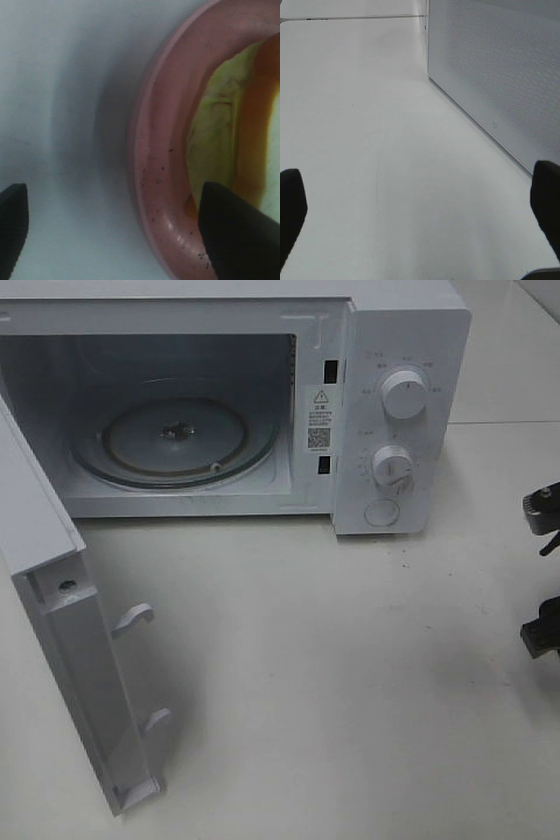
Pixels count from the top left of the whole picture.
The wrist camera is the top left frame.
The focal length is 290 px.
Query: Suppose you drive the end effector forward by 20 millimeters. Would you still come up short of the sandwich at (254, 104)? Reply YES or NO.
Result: YES
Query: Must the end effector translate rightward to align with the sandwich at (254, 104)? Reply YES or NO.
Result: YES
